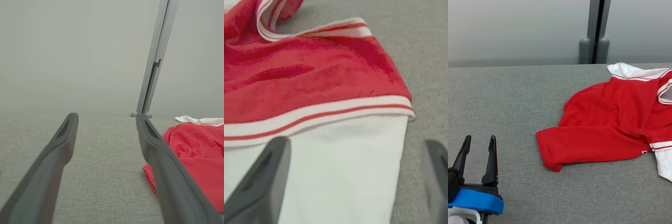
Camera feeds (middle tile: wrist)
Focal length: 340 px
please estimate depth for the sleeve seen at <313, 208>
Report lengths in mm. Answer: about 174 millimetres
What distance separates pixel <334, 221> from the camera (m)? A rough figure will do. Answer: about 0.17 metres
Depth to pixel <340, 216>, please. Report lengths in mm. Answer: about 169 millimetres
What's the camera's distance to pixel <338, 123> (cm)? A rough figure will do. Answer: about 21 centimetres
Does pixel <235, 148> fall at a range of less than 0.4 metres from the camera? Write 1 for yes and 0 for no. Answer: 1
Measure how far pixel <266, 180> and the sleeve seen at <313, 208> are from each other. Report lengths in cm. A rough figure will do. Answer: about 9 centimetres
